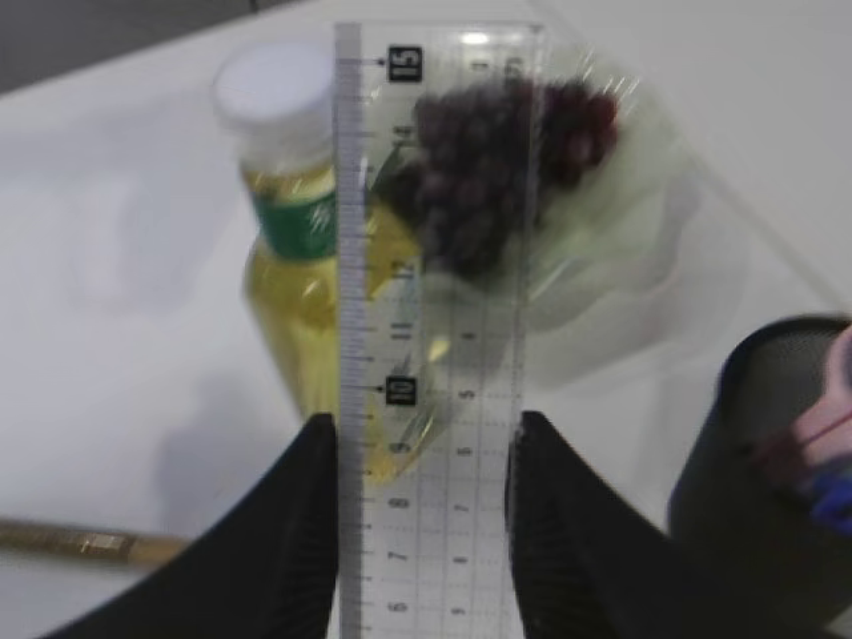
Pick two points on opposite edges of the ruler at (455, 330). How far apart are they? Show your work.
Physical size ≈ 3.0 cm
Opposite edges: (340, 330), (523, 330)
Apparent size = 523 - 340 = 183 px
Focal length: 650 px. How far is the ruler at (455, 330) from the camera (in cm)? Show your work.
Distance from the camera = focal length · physical size / apparent size = 650 · 3.0 / 183 = 10.7 cm
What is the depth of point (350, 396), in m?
0.108
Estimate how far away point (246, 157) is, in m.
0.203
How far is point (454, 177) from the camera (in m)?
0.101
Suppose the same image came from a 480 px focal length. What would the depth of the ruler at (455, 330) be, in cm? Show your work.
Distance from the camera = focal length · physical size / apparent size = 480 · 3.0 / 183 = 7.9 cm
